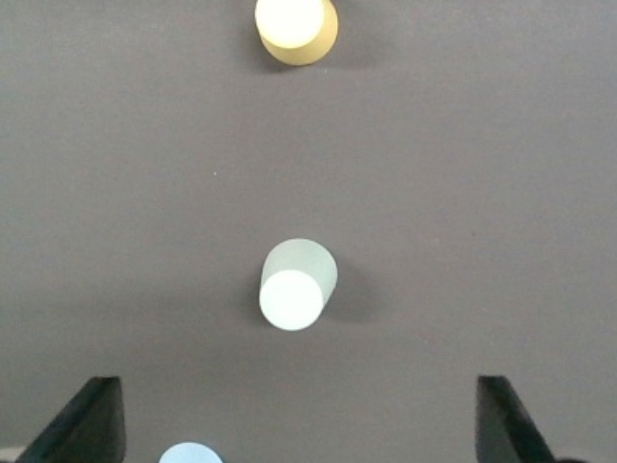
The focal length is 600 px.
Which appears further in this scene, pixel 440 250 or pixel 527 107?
pixel 440 250

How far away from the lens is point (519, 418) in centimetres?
12.9

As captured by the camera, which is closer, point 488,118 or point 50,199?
point 488,118

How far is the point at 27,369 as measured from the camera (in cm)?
66.7

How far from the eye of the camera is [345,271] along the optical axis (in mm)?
616

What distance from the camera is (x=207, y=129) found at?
596mm

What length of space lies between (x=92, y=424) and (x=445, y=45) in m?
0.510

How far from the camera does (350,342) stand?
632 mm

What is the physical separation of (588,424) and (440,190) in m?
0.294

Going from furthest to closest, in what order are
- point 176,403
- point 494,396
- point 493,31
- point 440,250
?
point 176,403 > point 440,250 > point 493,31 > point 494,396

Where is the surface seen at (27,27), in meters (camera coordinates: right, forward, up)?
(-0.279, 0.587, 0.203)

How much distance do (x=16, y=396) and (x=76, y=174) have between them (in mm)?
258

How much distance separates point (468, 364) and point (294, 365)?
0.592ft

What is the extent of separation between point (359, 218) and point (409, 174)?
0.066m

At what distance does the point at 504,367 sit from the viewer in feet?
2.051

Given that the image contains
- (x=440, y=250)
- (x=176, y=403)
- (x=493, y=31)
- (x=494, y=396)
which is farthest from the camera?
(x=176, y=403)

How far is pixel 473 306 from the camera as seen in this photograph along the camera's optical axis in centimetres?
61.4

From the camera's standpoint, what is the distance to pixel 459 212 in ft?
1.948

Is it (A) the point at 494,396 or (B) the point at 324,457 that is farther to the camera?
(B) the point at 324,457

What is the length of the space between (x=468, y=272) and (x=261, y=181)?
227 millimetres

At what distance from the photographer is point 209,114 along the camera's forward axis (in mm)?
592

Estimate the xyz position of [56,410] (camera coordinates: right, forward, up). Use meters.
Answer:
(-0.273, 0.675, -0.194)

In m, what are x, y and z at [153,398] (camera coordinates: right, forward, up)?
(-0.166, 0.663, -0.178)
